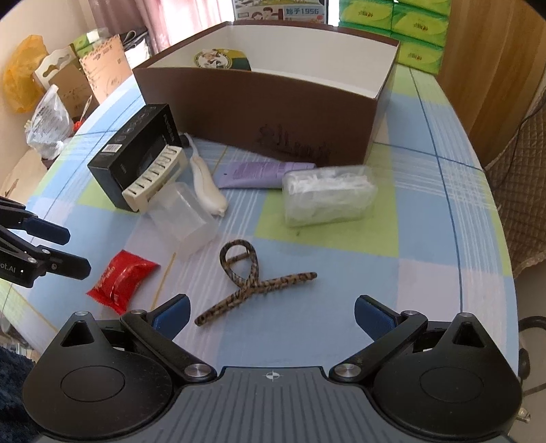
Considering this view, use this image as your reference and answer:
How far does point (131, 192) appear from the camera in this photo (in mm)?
234

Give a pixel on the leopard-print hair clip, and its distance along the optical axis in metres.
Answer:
(250,280), 0.200 metres

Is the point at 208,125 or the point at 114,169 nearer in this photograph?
the point at 114,169

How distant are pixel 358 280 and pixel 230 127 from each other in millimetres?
228

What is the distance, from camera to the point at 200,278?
0.230m

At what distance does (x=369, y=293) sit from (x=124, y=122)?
0.493 metres

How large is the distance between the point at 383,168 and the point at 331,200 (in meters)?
0.121

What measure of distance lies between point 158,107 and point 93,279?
0.726ft

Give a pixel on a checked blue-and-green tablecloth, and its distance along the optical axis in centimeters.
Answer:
[426,211], 24.8 centimeters

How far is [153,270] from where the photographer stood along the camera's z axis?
23.6cm

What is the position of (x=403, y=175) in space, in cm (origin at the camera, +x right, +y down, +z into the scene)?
(16.2, -7.3, 27.7)

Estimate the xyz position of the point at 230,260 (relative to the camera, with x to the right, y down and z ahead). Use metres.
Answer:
(-0.037, 0.023, 0.228)

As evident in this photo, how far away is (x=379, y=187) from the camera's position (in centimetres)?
27.0

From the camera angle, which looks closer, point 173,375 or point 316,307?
point 173,375

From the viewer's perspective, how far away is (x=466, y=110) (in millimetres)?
564

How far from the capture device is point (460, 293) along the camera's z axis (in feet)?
0.645

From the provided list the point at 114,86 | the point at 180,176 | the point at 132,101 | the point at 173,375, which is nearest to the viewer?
the point at 173,375

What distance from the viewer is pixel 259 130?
273 millimetres

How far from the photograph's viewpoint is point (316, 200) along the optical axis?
0.706ft
